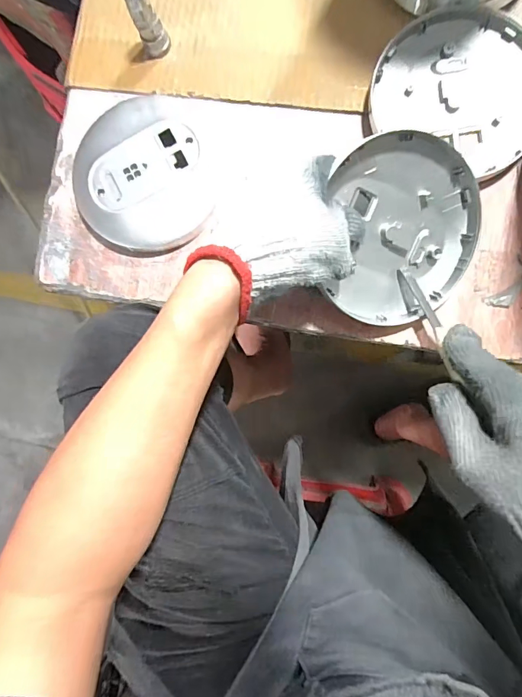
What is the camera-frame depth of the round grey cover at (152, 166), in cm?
37.1
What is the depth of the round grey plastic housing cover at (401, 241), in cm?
32.5
